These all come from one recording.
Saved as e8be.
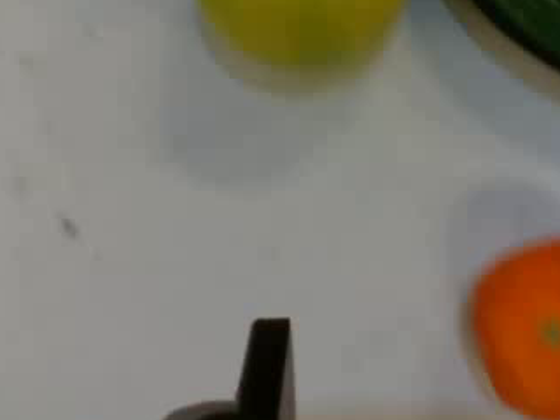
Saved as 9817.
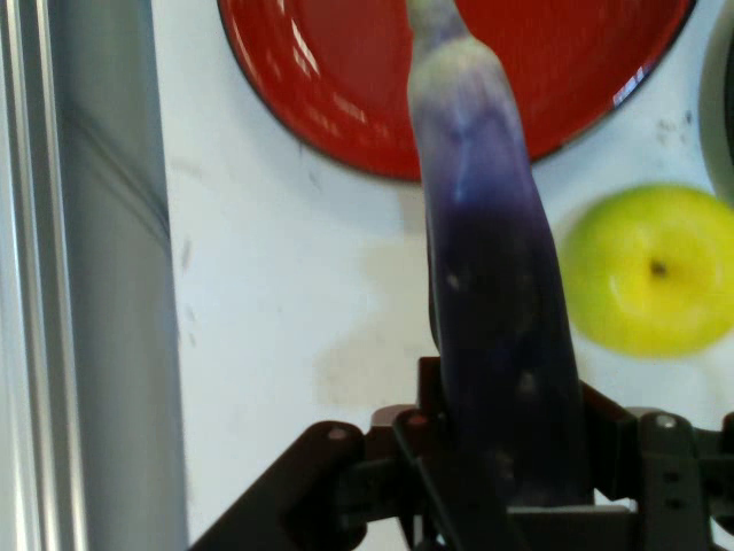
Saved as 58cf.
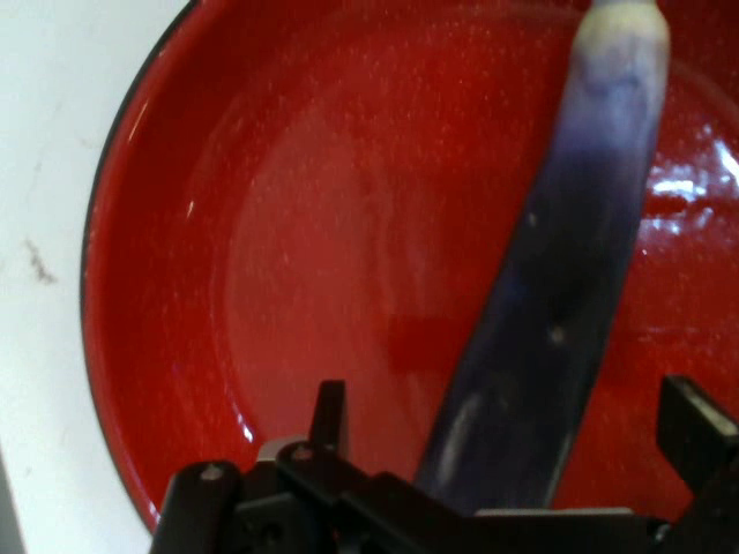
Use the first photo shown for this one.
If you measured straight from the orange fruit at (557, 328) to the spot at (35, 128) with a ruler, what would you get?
Close to 23.0 cm.
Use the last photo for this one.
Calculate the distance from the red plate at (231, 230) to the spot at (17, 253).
~9.0 cm
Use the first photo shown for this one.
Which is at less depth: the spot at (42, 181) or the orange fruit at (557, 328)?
The orange fruit at (557, 328), it seems.
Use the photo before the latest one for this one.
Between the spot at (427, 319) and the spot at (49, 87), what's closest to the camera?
It's the spot at (427, 319).
